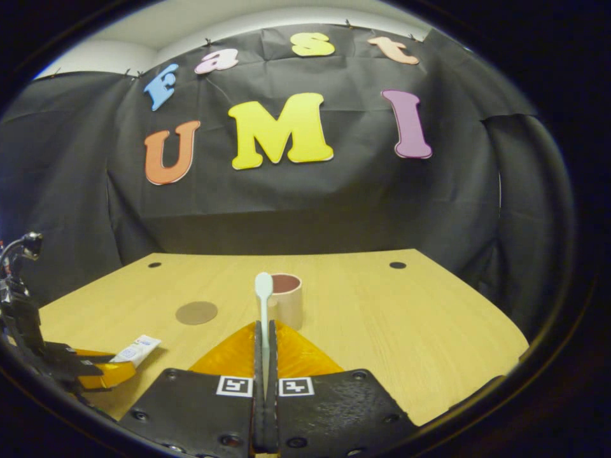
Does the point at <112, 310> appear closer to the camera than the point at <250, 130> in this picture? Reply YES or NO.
YES
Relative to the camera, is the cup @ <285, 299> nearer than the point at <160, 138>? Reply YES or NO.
YES
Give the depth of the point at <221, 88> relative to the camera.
61 centimetres
